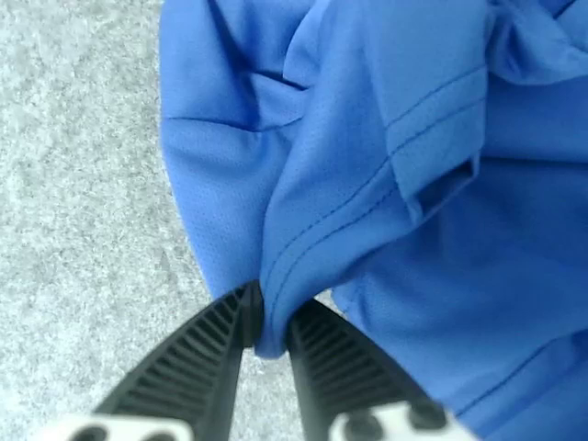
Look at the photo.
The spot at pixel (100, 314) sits 0.194m from the camera.
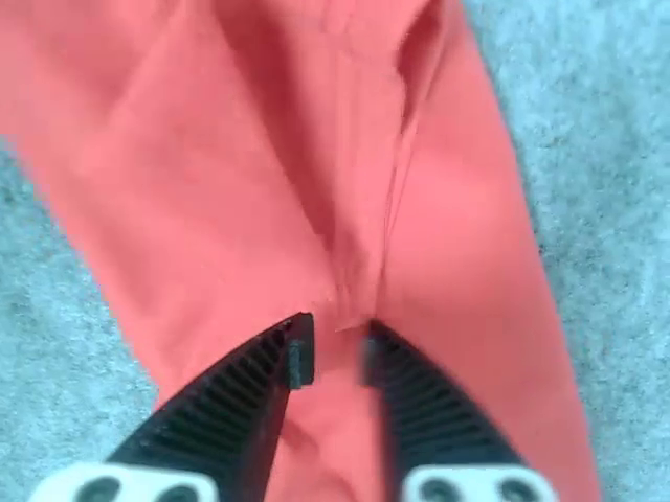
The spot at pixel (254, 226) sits 0.134m from the camera.
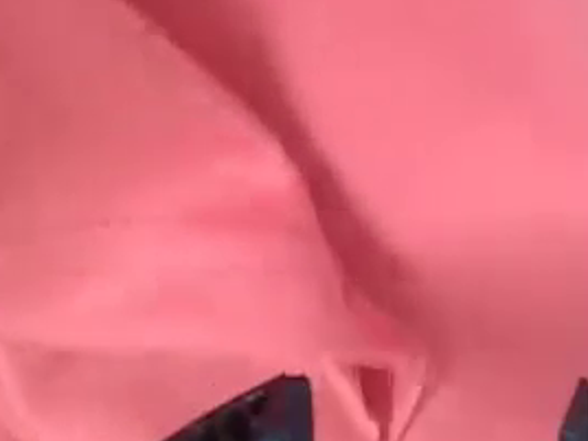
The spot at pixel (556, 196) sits 0.142m from the camera.
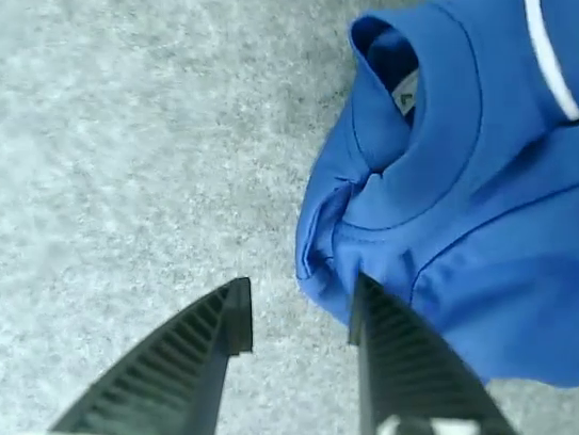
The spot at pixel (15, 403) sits 0.254m from the camera.
